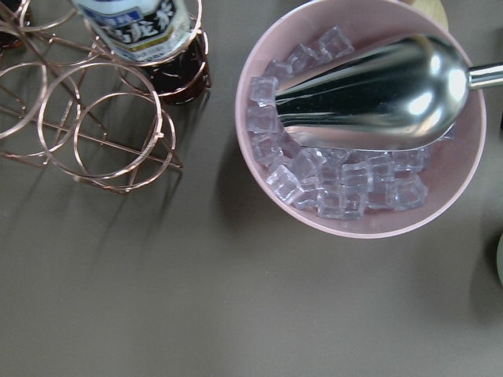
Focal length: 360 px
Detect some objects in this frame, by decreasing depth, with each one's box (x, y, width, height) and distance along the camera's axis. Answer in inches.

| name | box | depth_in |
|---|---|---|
| copper wire rack | [0, 0, 211, 194] | 14.8 |
| clear ice cube | [287, 44, 33, 31] | 13.0 |
| clear ice cube | [318, 26, 36, 33] | 13.0 |
| clear ice cube | [341, 161, 32, 32] | 12.6 |
| clear ice cube | [366, 153, 29, 29] | 12.6 |
| clear ice cube | [252, 134, 30, 33] | 12.6 |
| clear ice cube | [340, 193, 26, 28] | 12.5 |
| clear ice cube | [317, 190, 29, 29] | 12.5 |
| clear ice cube | [264, 60, 29, 22] | 12.5 |
| clear ice cube | [391, 147, 39, 26] | 12.5 |
| clear ice cube | [288, 148, 38, 34] | 12.4 |
| clear ice cube | [247, 106, 36, 28] | 12.3 |
| clear ice cube | [292, 185, 27, 25] | 12.3 |
| clear ice cube | [266, 165, 36, 39] | 12.2 |
| clear ice cube | [387, 174, 41, 36] | 12.1 |
| pink bowl | [235, 0, 251, 239] | 12.0 |
| clear ice cube | [250, 77, 28, 30] | 12.0 |
| metal ice scoop | [276, 35, 227, 115] | 10.6 |
| bottle with white label | [72, 0, 119, 63] | 8.9 |

